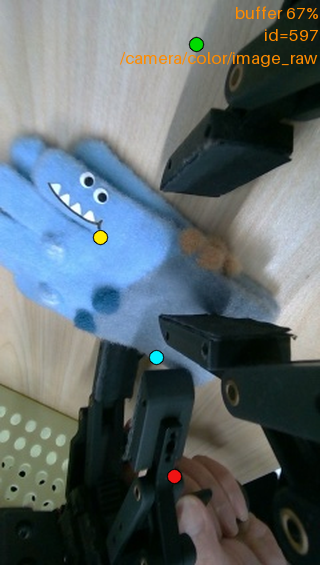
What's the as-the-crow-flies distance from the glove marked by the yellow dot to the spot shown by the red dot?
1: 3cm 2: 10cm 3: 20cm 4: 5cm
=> 2
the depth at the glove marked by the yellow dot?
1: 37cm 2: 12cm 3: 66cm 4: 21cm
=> 2
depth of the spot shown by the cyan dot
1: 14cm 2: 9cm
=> 1
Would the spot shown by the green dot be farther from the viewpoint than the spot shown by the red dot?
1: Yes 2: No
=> 2
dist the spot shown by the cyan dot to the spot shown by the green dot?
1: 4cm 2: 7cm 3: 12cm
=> 3
